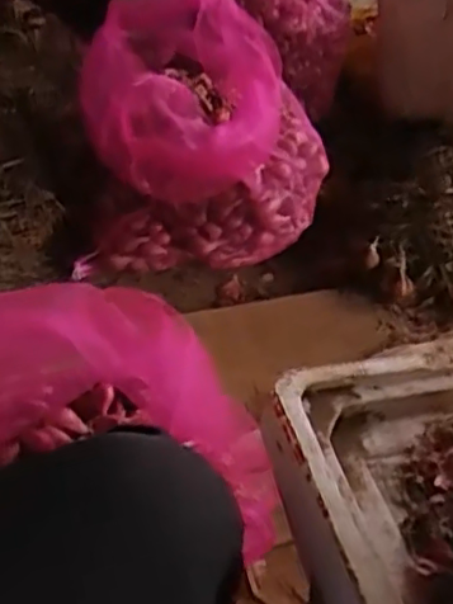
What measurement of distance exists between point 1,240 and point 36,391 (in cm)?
29.8

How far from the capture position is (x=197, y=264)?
117.5cm

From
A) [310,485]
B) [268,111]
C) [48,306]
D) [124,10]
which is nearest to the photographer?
[310,485]

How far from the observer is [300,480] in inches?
17.77

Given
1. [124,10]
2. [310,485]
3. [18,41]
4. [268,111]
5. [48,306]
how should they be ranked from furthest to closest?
1. [18,41]
2. [124,10]
3. [268,111]
4. [48,306]
5. [310,485]

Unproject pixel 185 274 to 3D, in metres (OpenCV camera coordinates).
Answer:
(-0.064, -0.043, 1.180)

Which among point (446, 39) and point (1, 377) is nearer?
point (1, 377)

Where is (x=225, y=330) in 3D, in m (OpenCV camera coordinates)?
(-0.002, 0.040, 1.087)

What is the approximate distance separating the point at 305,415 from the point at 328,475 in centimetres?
3.9

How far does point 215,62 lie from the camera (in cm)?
114.2

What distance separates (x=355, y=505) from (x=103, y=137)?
667mm

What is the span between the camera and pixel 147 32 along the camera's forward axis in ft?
3.650

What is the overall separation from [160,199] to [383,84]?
0.610 meters

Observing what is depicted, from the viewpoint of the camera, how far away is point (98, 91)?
1003mm

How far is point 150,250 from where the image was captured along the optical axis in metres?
1.120

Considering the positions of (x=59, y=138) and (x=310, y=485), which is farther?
(x=59, y=138)

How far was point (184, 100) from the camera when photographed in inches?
44.67

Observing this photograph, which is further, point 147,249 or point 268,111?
point 147,249

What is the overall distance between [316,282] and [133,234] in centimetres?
28.7

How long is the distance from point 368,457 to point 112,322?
11.62 inches

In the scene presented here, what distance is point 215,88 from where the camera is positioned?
45.43 inches

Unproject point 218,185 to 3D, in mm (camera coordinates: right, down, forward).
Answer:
(-11, -159, 1028)

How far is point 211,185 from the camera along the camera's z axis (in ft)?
3.358
